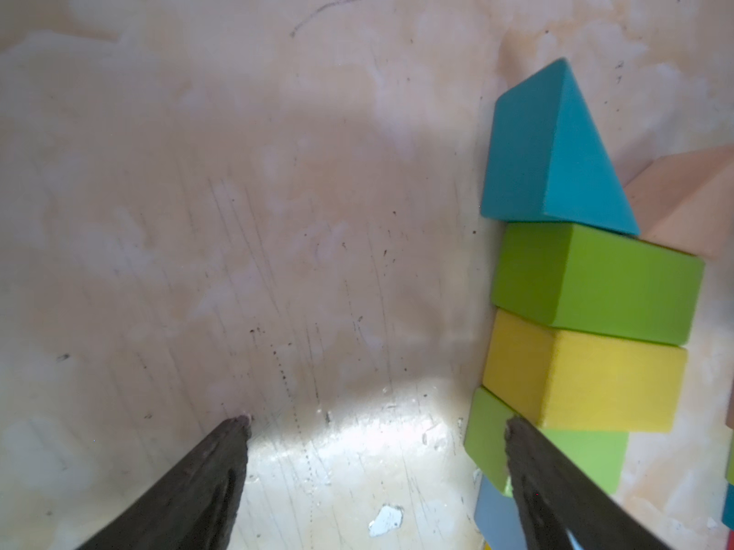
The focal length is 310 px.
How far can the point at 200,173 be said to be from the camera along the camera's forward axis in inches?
3.35

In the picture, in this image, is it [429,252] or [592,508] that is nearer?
[592,508]

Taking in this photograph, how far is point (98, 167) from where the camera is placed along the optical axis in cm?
7.9

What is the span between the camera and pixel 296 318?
0.098m

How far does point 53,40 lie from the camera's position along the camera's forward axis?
0.239 ft

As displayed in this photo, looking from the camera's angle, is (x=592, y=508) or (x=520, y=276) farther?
(x=520, y=276)

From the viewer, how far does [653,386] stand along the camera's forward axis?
10.5cm

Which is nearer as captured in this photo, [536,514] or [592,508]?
[592,508]

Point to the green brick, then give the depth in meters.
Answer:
(594, 452), 0.107 meters

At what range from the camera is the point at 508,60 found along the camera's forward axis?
0.346ft

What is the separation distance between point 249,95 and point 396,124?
0.045 m

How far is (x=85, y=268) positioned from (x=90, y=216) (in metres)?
0.013

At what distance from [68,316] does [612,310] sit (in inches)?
6.14

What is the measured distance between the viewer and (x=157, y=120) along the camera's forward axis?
0.081 meters

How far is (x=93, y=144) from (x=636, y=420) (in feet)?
0.592

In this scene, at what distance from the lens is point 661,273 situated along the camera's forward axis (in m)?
0.100

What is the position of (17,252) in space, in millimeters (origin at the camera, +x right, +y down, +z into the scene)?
(-87, -5, 77)

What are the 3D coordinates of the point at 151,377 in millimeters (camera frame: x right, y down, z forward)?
(-61, 27, 89)
